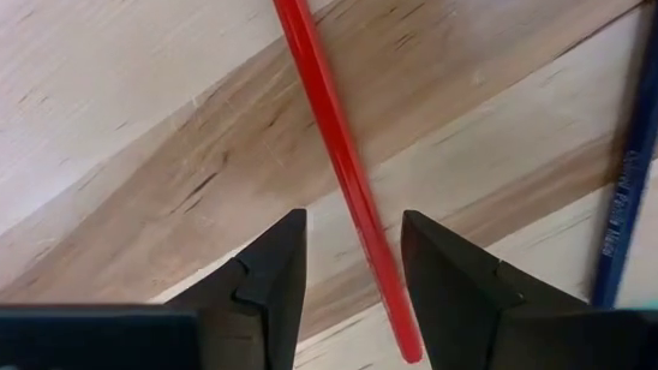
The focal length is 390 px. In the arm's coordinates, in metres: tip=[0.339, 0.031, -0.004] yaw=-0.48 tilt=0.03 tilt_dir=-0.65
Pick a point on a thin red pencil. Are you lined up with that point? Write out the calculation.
Thin red pencil: at (380, 260)
Where the gripper would land: (359, 218)
Error right in the picture ≈ 0.007 m
Error up in the picture ≈ -0.016 m
Picture right, in the arm's axes = (cos(yaw), sin(yaw)) = (cos(-0.48), sin(-0.48)) = (0.887, -0.462)
Picture up, in the arm's axes = (-sin(yaw), cos(yaw)) = (0.462, 0.887)
Move = error right × picture right + error up × picture up = 0.007 × (0.887, -0.462) + (-0.016) × (0.462, 0.887) = (-0.001, -0.017) m
Goal = tip + move = (0.339, 0.031) + (-0.001, -0.017) = (0.338, 0.014) m
Length of the move = √((-0.001)² + (-0.017)²) = 0.017 m
Lined up (within 0.02 m)? 0.017 < 0.02, so yes
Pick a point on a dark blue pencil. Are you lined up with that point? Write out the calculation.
Dark blue pencil: at (636, 145)
Where the gripper would land: (359, 218)
Error right in the picture ≈ 0.077 m
Error up in the picture ≈ 0.022 m
Picture right, in the arm's axes = (cos(yaw), sin(yaw)) = (cos(-0.48), sin(-0.48)) = (0.887, -0.462)
Picture up, in the arm's axes = (-sin(yaw), cos(yaw)) = (0.462, 0.887)
Move = error right × picture right + error up × picture up = 0.077 × (0.887, -0.462) + 0.022 × (0.462, 0.887) = (0.078, -0.016) m
Goal = tip + move = (0.339, 0.031) + (0.078, -0.016) = (0.417, 0.015) m
Length of the move = √(0.078² + (-0.016)²) = 0.080 m
Lined up (within 0.02 m)? 0.080 ≥ 0.02, so no
